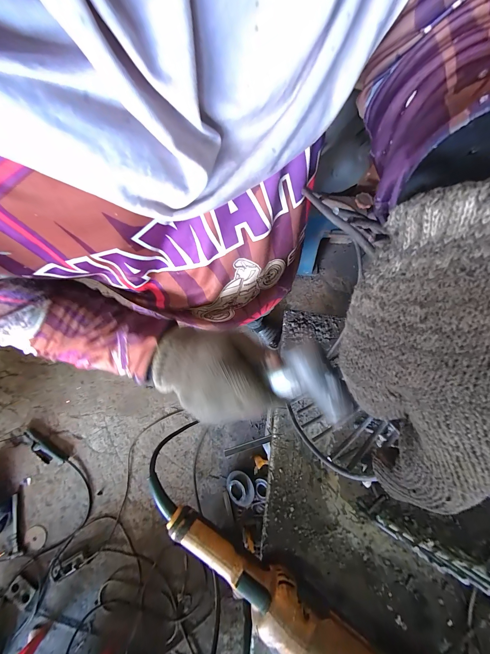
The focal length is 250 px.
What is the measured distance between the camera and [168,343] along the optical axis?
269 mm

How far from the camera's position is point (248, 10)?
4.88 inches

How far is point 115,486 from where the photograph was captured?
1104mm

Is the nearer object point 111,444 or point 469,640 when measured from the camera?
point 469,640

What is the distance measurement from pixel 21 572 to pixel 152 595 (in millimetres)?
522

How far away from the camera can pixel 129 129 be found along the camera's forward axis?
0.140m

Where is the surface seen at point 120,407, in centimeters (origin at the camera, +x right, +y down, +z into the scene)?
(-58.1, 37.3, 118.3)

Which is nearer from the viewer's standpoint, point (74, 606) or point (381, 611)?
point (381, 611)

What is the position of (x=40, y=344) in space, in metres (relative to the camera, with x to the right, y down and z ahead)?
(-0.216, 0.018, 0.268)

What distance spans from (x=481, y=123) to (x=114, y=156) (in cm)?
16.6

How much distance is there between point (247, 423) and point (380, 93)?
1174mm

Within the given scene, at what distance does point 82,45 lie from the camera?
110mm

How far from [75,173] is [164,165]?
1.93 inches

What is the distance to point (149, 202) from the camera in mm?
166

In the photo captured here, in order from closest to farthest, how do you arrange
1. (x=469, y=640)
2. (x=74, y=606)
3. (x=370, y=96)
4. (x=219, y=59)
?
(x=219, y=59) < (x=370, y=96) < (x=469, y=640) < (x=74, y=606)

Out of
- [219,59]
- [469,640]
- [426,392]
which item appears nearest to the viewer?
[426,392]

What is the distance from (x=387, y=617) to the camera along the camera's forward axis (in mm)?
310

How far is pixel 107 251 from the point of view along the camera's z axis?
0.204 m

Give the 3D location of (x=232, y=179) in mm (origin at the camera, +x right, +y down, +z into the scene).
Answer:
(-8, -96, 166)

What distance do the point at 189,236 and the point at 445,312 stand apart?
0.209m

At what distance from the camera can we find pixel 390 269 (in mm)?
107

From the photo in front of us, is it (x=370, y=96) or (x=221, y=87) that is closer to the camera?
(x=221, y=87)

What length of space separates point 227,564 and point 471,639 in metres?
0.315
